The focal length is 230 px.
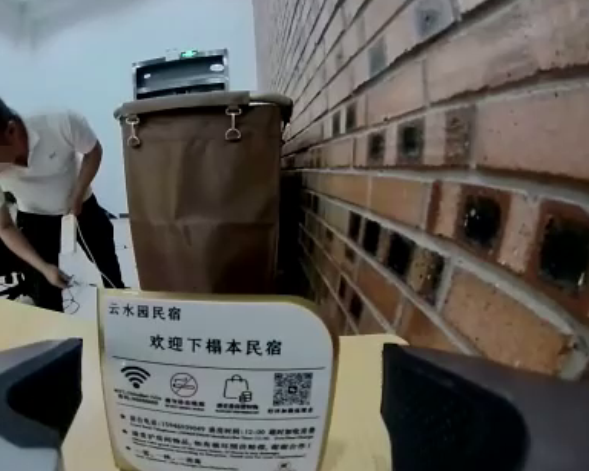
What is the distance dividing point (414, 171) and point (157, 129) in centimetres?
47.5

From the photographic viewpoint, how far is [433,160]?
0.213 metres

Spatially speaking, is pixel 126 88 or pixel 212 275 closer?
pixel 212 275

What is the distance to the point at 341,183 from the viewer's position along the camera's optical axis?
45.0cm

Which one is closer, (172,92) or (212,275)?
(212,275)

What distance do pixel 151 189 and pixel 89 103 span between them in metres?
5.270

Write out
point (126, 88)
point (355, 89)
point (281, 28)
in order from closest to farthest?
point (355, 89) < point (281, 28) < point (126, 88)

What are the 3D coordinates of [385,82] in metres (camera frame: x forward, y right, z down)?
(0.268, 0.125, -0.190)

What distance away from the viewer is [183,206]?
0.462m

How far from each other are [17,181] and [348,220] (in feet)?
3.617

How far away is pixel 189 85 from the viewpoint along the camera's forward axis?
362.6cm

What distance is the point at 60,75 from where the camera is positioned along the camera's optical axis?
2.672 meters

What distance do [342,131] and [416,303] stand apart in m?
0.322

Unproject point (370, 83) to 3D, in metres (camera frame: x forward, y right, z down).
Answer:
(0.304, 0.118, -0.213)

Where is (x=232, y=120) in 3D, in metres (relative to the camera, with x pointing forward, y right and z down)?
(0.425, -0.115, -0.234)

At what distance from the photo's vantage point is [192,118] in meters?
0.416

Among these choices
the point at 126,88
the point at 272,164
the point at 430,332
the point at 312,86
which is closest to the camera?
the point at 430,332

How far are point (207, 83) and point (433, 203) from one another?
15.712 feet

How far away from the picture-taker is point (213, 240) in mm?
491

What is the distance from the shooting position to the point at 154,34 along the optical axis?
306.1cm

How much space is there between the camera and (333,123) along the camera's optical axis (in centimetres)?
46.6

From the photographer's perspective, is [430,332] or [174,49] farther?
[174,49]

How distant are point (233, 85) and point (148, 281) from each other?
4.372m
